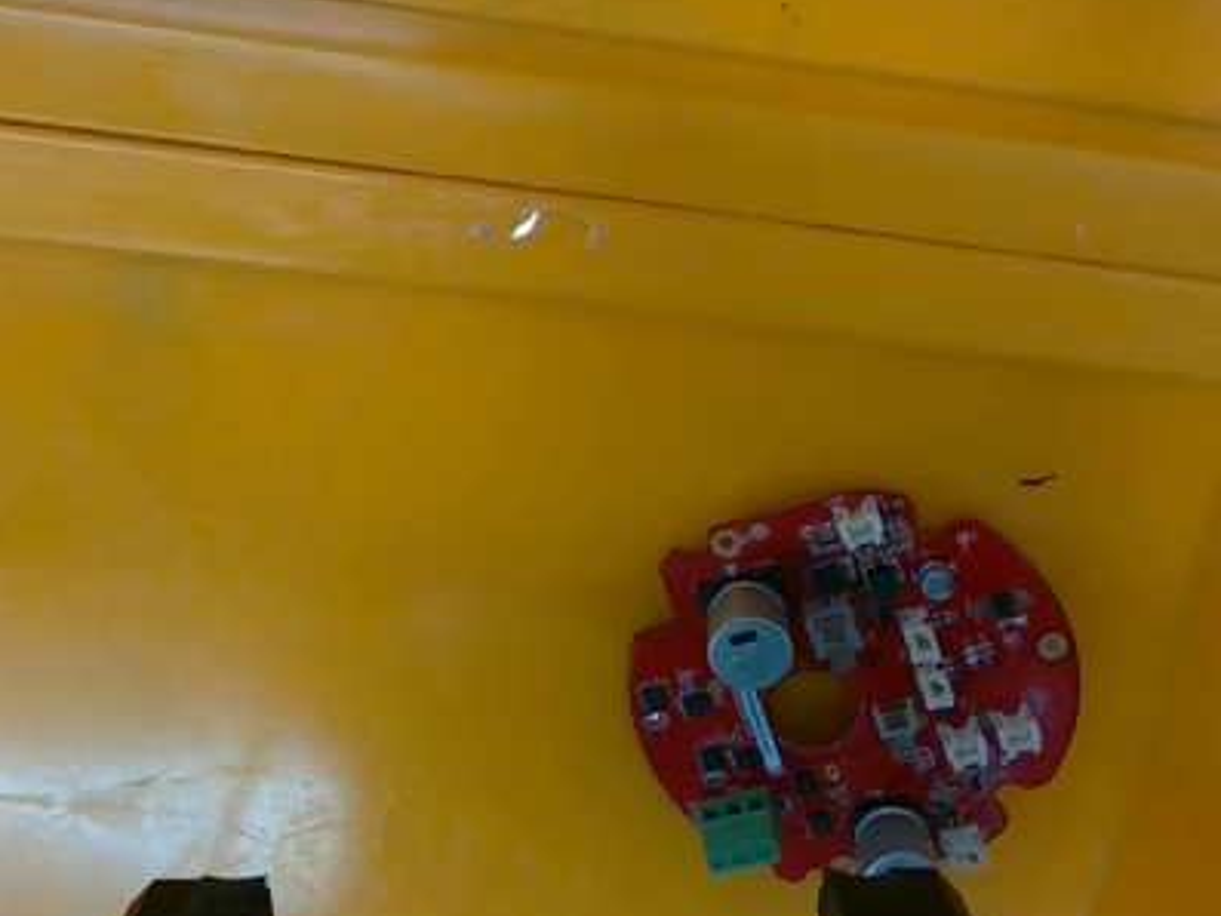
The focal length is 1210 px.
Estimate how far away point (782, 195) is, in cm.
16.4
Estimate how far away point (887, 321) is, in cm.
17.0
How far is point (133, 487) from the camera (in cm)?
23.9
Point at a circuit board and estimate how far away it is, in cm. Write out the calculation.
Pixel: (954, 668)
Endpoints: (631, 703), (1078, 664)
Size in the image = sqrt((1078 - 631)**2 + (703 - 664)**2) = 449 px
Real size ~ 9.1 cm
Distance from the camera = focal length * real size / size in the image = 1210 * 9.1 / 449 = 24.5 cm
